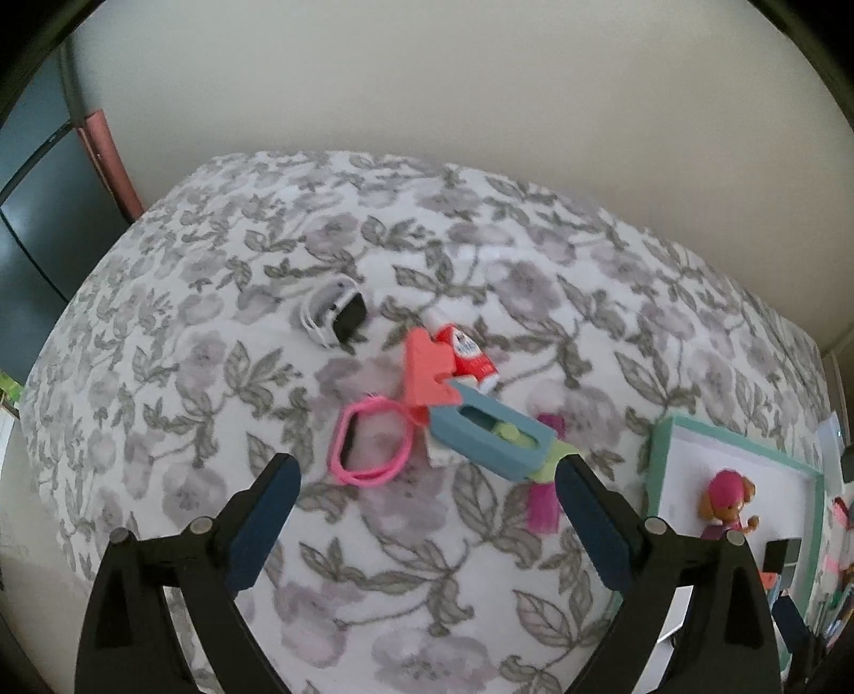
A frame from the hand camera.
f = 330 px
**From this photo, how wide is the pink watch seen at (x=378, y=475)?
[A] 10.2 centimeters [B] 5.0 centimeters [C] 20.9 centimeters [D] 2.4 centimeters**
[B] 5.0 centimeters

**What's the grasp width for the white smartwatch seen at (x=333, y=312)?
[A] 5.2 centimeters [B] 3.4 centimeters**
[A] 5.2 centimeters

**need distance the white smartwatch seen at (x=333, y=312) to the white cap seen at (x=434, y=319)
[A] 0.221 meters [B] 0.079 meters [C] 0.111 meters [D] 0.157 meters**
[B] 0.079 meters

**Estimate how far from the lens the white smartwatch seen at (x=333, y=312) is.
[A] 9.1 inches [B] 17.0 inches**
[A] 9.1 inches

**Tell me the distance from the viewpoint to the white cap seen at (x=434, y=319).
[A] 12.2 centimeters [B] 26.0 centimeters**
[B] 26.0 centimeters

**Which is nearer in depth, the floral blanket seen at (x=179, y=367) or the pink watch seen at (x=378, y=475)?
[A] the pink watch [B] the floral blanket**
[A] the pink watch

